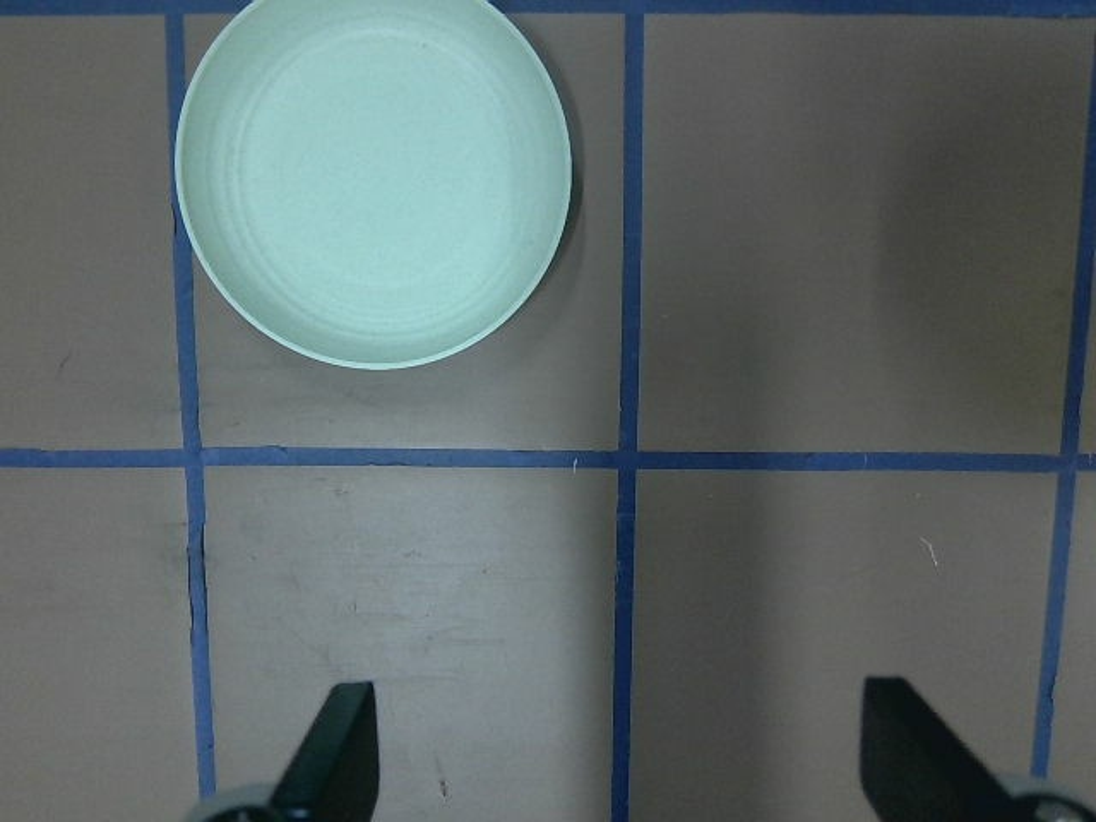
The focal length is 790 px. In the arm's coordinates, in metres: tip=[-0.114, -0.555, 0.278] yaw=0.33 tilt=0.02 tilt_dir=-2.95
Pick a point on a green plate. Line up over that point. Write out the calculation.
Green plate: at (374, 149)
Going straight down, the gripper lands at: (587, 464)
Error right in the image ≈ -0.111 m
Error up in the image ≈ 0.171 m
Image right, in the arm's axes = (cos(yaw), sin(yaw)) = (cos(0.33), sin(0.33)) = (0.946, 0.324)
Image up, in the arm's axes = (-sin(yaw), cos(yaw)) = (-0.324, 0.946)
Move = error right * image right + error up * image up = -0.111 * (0.946, 0.324) + 0.171 * (-0.324, 0.946) = (-0.160, 0.126) m
New position = tip + move = (-0.114, -0.555) + (-0.160, 0.126) = (-0.274, -0.429) m
Distance to move = sqrt((-0.160)^2 + 0.126^2) = 0.204 m
Lined up to begin with (within 0.02 m)? 0.204 >= 0.02, so no
